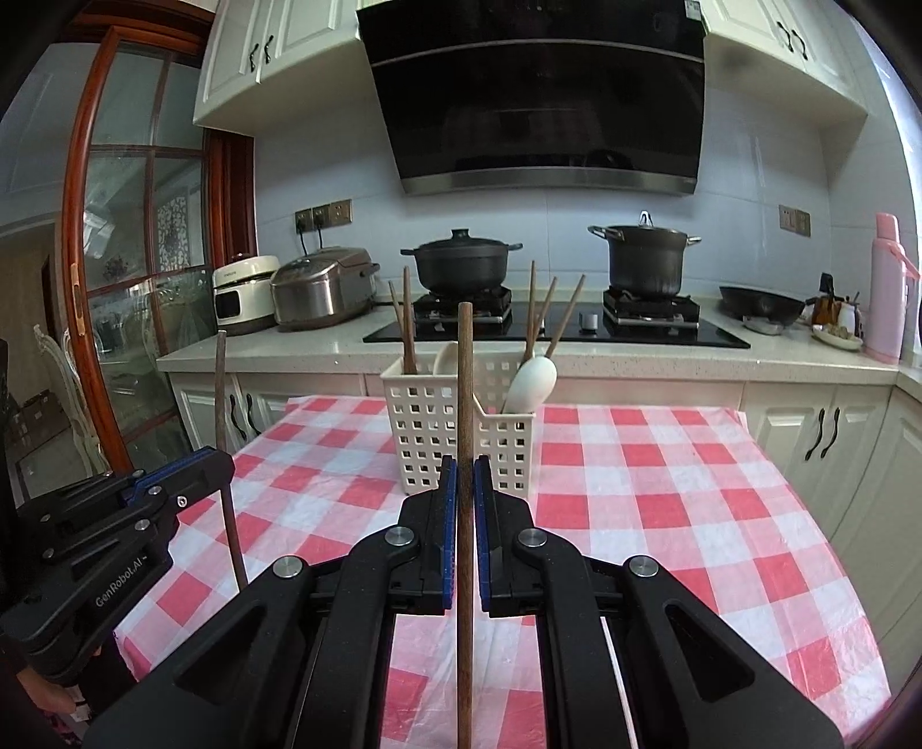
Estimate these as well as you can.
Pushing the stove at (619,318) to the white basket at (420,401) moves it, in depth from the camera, closer
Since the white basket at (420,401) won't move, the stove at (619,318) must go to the left in the image to meet it.
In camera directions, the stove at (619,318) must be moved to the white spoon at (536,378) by 11.0 inches left, 5.4 inches down and 16.1 inches back.
